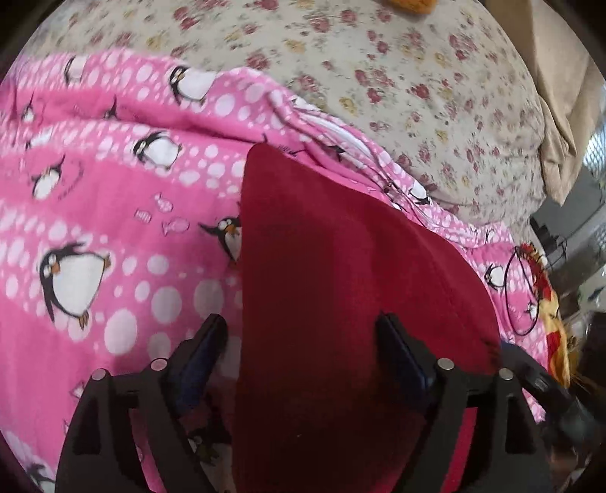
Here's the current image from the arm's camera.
Input: How much farther from the camera is the spot at (x=178, y=99) than the dark red garment located at (x=322, y=266)? Roughly is fine.
Output: 3 centimetres.
Input: How far away from the viewer does the pink penguin blanket located at (x=114, y=190) sit? Roughly is fine.
Output: 13 centimetres.
Input: For this image, is the camera closer to the spot at (x=289, y=291) or not, when compared with the spot at (x=243, y=419)?
Output: No.
Input: how far away is the dark red garment located at (x=322, y=266) from the spot at (x=126, y=171)
Roughly is fine.
Output: 17 centimetres.
Input: Is the spot at (x=111, y=302) less than 20 centimetres away from where the picture was taken?
Output: Yes.
